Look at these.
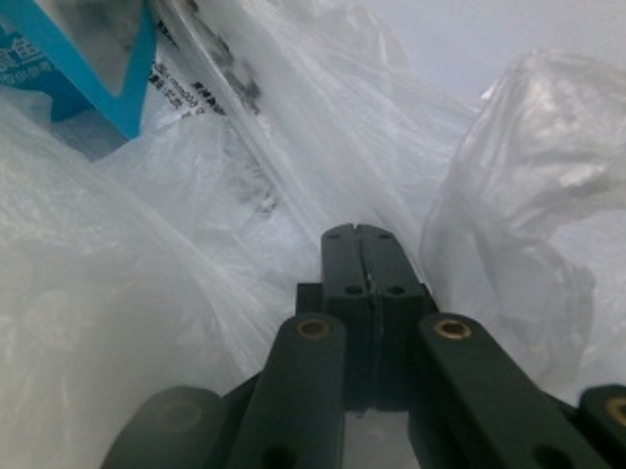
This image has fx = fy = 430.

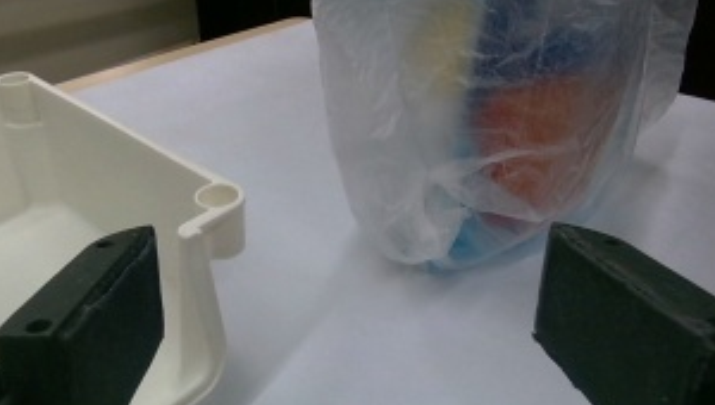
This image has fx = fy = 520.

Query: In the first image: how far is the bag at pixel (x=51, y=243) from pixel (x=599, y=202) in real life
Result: Close to 0.14 metres.
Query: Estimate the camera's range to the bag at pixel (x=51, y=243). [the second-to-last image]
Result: 0.10 metres or so.
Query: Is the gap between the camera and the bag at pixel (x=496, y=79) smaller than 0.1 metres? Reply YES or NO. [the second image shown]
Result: NO.
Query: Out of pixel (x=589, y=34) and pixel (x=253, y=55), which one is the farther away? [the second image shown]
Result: Probably pixel (x=253, y=55).
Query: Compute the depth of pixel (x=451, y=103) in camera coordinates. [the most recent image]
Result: It's 0.20 metres away.
